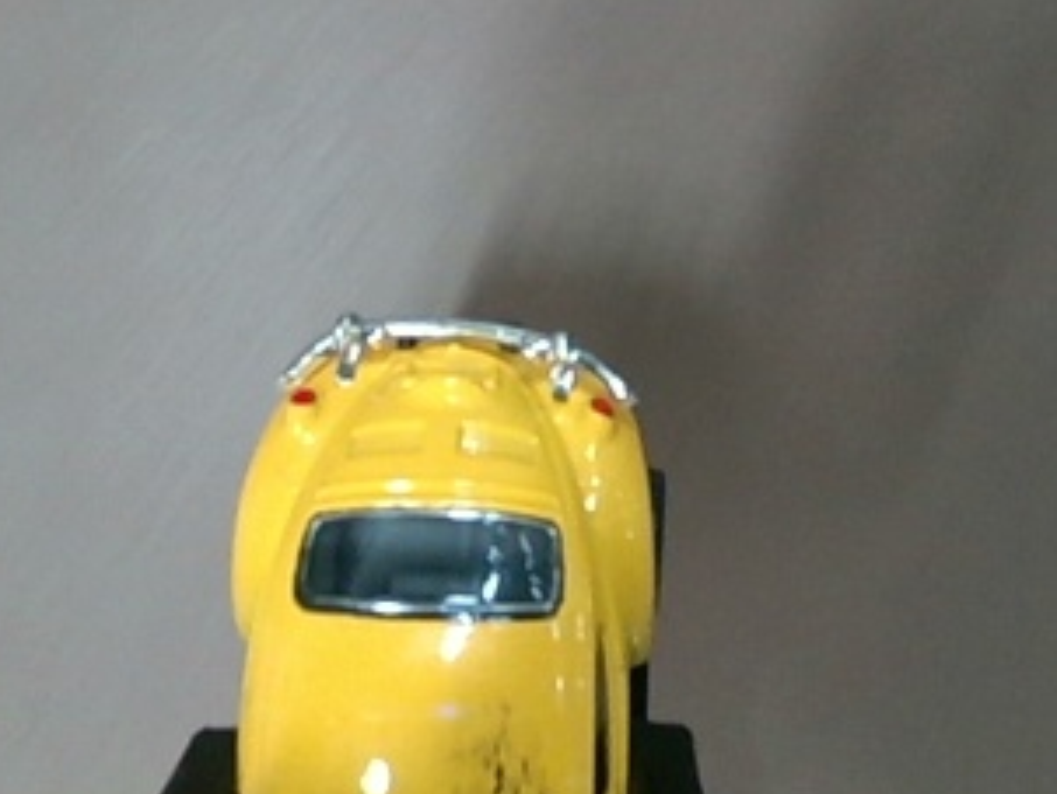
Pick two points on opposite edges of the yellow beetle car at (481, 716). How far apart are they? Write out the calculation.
True size ~ 3.6 cm
Opposite edges: (244, 713), (633, 719)
Apparent size = sqrt((633 - 244)**2 + (719 - 713)**2) = 389 px
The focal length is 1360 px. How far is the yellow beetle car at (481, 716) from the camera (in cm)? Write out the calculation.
Distance = focal length * true size / apparent size = 1360 * 3.6 / 389 = 12.6 cm
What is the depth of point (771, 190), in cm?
20.0
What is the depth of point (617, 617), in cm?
13.4
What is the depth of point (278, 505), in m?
0.136
